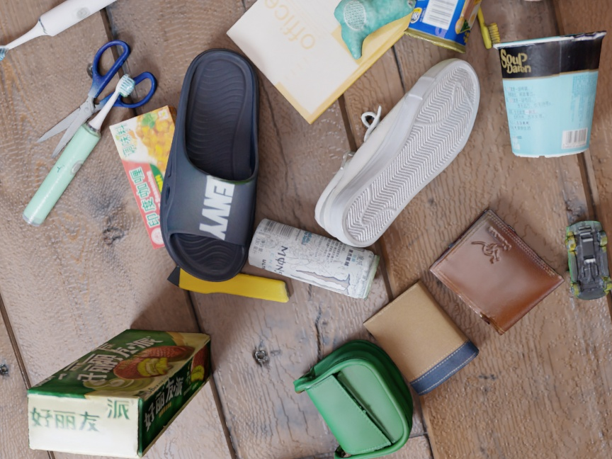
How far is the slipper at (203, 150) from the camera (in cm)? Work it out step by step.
Opposite edges: (219, 48), (202, 280)
Physical size parallel to the image plane ~ 25.9 cm
Size in pixels = sqrt((219 - 202)**2 + (280 - 48)**2) = 233 px
Focal length ~ 650 px
Distance from the camera = focal length * physical size / size in pixels = 650 * 25.9 / 233 = 72.3 cm
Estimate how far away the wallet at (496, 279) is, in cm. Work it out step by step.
Opposite edges: (457, 238), (531, 309)
Physical size parallel to the image plane ~ 11.9 cm
Size in pixels = sqrt((531 - 457)**2 + (309 - 238)**2) = 103 px
Distance from the camera = focal length * physical size / size in pixels = 650 * 11.9 / 103 = 75.1 cm
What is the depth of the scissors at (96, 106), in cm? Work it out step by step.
Opposite edges: (52, 156), (153, 76)
Physical size parallel to the image plane ~ 15.5 cm
Size in pixels = sqrt((153 - 52)**2 + (156 - 76)**2) = 129 px
Distance from the camera = focal length * physical size / size in pixels = 650 * 15.5 / 129 = 78.1 cm
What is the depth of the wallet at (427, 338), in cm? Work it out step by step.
Opposite edges: (388, 303), (447, 379)
Physical size parallel to the image plane ~ 11.6 cm
Size in pixels = sqrt((447 - 388)**2 + (379 - 303)**2) = 96 px
Distance from the camera = focal length * physical size / size in pixels = 650 * 11.6 / 96 = 78.5 cm
